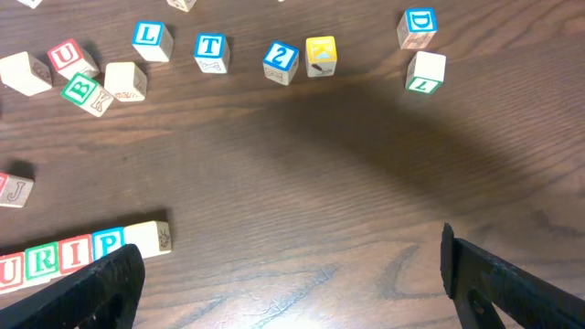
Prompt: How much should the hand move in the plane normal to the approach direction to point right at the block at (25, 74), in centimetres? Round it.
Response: 28 cm left / 3 cm up

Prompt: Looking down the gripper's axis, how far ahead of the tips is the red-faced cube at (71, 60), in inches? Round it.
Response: ~10 in

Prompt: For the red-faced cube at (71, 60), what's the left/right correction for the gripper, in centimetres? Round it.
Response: 23 cm left

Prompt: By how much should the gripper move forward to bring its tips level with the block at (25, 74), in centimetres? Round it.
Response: ~25 cm

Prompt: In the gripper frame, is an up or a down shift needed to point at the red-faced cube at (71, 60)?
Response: up

